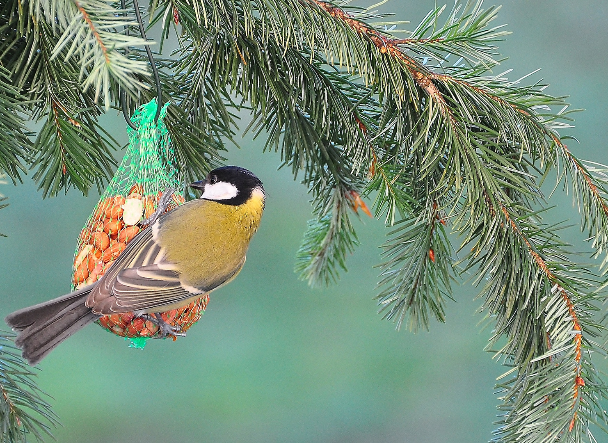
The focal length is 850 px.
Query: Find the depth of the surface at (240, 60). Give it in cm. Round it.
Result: 39
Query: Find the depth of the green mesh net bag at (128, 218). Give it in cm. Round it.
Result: 44
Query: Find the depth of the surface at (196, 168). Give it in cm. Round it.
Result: 42
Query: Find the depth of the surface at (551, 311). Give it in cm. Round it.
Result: 36
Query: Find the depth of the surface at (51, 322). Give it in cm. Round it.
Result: 40
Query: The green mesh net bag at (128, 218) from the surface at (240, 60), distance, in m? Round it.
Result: 0.11
